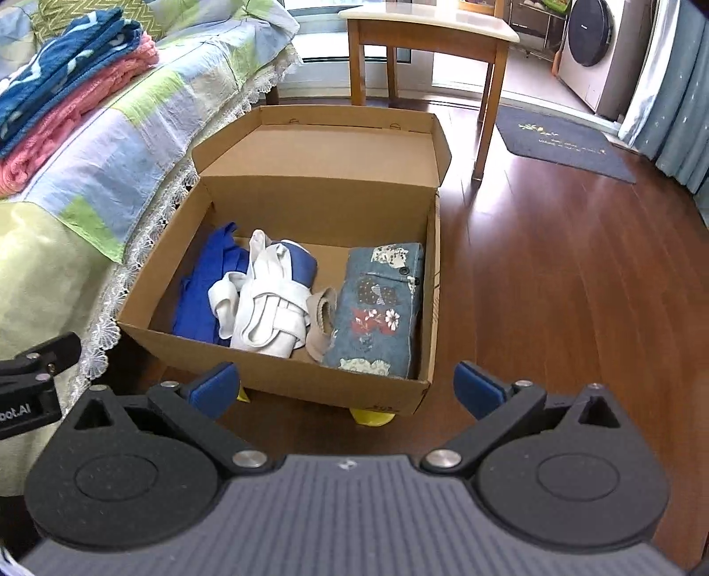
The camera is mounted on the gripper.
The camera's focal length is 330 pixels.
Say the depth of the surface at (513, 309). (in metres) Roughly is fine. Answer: 0.57 m
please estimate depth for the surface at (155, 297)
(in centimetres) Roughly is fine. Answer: 32 cm
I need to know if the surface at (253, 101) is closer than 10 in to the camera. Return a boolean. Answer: false
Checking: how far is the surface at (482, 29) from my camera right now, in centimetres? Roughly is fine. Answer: 49 cm
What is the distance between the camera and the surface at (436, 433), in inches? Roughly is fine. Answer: 18 in
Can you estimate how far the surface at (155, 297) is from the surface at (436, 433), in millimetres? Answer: 415 mm
